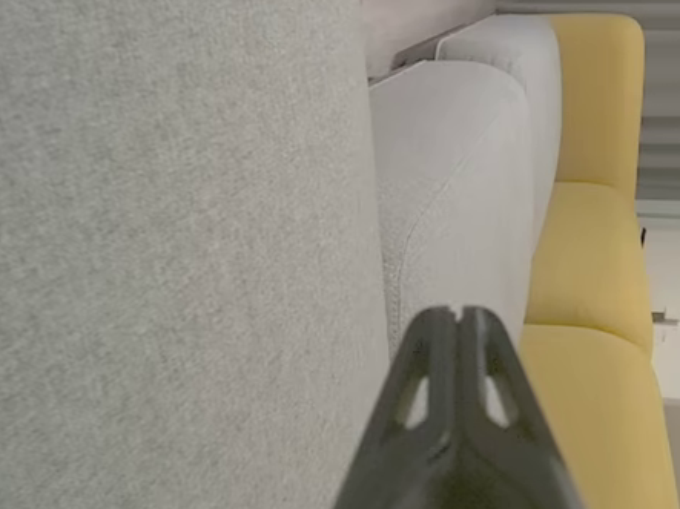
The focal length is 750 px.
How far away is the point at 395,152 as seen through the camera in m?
0.819

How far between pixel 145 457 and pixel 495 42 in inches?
67.94

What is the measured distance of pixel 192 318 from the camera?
0.219 meters

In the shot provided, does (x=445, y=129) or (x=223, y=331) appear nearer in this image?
(x=223, y=331)

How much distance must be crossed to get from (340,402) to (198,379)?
0.419ft

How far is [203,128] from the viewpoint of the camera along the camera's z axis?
0.728ft

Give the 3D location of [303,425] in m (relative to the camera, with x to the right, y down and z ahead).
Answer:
(-0.014, 0.066, 0.294)

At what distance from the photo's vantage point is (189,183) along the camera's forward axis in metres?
0.216

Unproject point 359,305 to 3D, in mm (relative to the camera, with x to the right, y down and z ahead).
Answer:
(11, 25, 371)

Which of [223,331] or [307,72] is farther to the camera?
[307,72]

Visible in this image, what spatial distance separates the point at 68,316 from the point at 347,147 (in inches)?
7.92

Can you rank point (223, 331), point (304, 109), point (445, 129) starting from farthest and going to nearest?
point (445, 129) > point (304, 109) > point (223, 331)

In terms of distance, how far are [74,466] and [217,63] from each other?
119 mm

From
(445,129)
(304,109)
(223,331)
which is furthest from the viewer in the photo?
(445,129)

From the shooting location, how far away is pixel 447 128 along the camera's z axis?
3.170ft

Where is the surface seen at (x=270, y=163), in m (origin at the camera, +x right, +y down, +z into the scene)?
(-0.023, -0.031, 0.265)

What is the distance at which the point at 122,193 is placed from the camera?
7.39 inches

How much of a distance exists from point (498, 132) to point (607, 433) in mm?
591

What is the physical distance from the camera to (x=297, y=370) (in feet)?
0.954

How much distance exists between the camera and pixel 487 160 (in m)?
0.993

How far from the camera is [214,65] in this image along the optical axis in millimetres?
227

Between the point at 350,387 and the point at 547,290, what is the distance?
1.556 m
